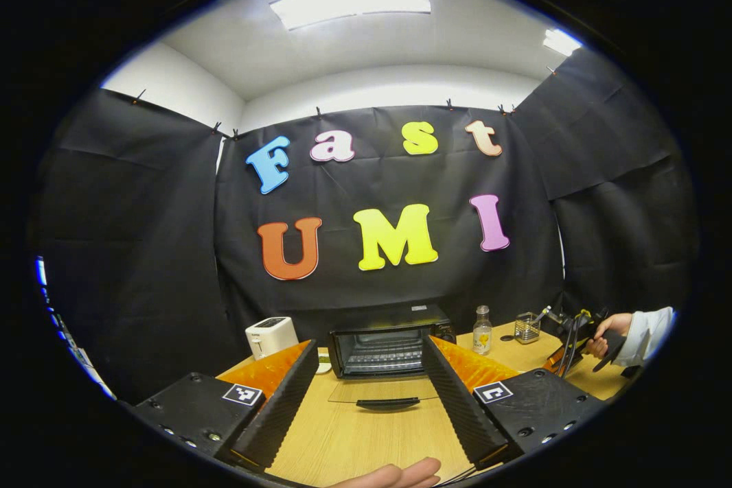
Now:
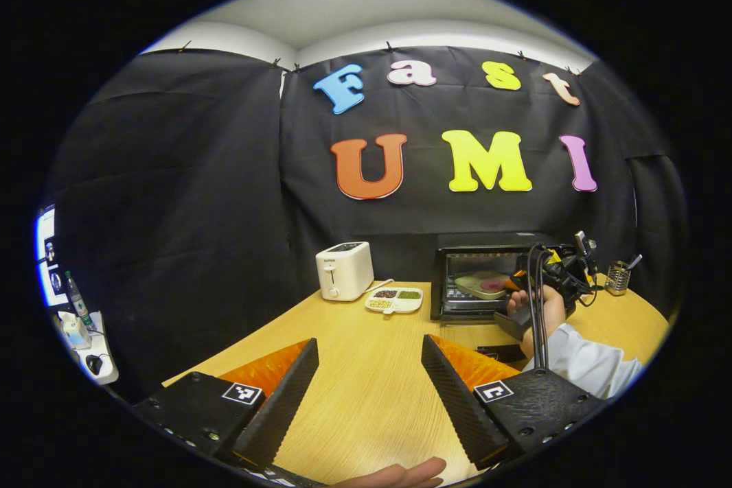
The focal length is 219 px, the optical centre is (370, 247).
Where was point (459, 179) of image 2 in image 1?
[368, 259]
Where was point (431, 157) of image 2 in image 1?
[343, 239]
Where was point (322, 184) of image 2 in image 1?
[251, 264]
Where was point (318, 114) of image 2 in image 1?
[248, 192]
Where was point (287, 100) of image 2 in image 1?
[222, 173]
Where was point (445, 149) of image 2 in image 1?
[356, 230]
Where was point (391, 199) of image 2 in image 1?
[309, 279]
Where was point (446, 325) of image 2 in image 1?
[349, 383]
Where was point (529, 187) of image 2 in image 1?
[434, 257]
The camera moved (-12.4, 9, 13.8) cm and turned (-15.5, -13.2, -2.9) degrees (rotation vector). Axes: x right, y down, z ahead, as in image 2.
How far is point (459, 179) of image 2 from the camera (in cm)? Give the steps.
Match in image 1: (368, 259)
Lens distortion: too large to triangulate
Depth ≈ 69.6 cm
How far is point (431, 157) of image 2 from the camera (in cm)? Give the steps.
Match in image 1: (343, 239)
Lens distortion: too large to triangulate
Depth ≈ 71.1 cm
